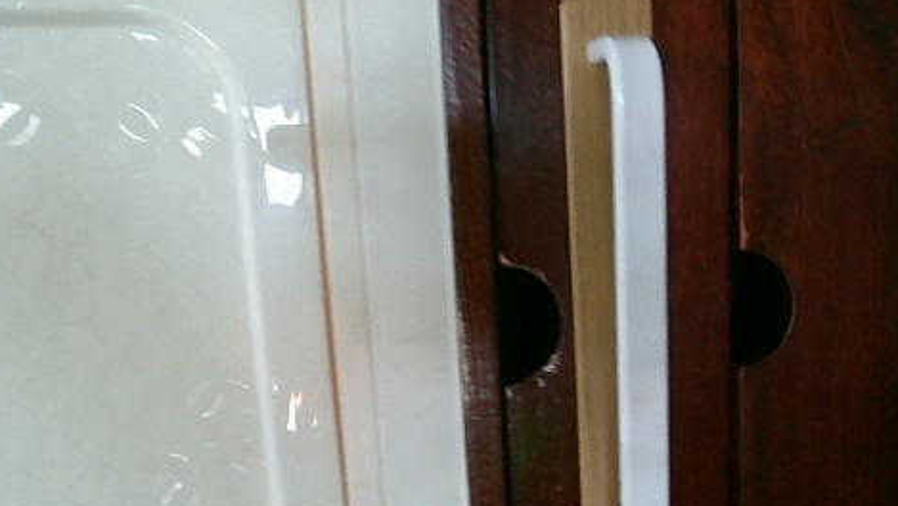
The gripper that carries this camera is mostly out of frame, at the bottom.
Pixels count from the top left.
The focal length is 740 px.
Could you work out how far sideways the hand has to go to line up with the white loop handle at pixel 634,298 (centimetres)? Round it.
4 cm right.
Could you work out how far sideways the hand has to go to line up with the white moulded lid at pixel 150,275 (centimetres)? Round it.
11 cm left.
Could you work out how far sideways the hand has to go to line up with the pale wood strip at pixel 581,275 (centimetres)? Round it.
3 cm right.
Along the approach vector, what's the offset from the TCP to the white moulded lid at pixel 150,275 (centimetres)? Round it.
7 cm.
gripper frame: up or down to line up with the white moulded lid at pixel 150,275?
Up.
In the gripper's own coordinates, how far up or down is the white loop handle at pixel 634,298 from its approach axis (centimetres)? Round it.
3 cm up.
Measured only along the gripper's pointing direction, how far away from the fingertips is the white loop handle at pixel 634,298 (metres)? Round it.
0.06 m.
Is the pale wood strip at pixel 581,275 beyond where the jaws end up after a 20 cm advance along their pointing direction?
No.
